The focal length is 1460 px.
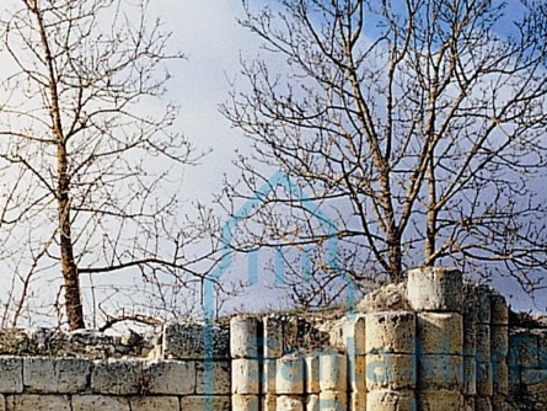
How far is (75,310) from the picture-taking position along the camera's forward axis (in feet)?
70.2

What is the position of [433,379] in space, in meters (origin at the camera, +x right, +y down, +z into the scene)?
(1.44, 1.57, 13.10)

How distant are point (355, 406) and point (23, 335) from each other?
3.34 meters

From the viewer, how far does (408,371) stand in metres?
13.0

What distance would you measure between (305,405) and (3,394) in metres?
2.80

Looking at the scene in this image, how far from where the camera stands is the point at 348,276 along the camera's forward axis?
21.5 m

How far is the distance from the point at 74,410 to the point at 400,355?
3.13m

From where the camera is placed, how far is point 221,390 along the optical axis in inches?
554

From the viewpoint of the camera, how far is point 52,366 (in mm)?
13758

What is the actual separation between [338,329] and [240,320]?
3.18 ft

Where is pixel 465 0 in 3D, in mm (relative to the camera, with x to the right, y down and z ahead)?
(2944, -3138, 22537)

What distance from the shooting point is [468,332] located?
13431mm

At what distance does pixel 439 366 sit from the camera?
43.1 feet

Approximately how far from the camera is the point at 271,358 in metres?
14.0

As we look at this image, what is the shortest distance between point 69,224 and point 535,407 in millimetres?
9448

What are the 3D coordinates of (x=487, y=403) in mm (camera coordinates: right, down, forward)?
(1998, 1844, 13518)

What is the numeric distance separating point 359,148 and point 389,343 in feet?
31.3

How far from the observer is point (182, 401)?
45.8ft
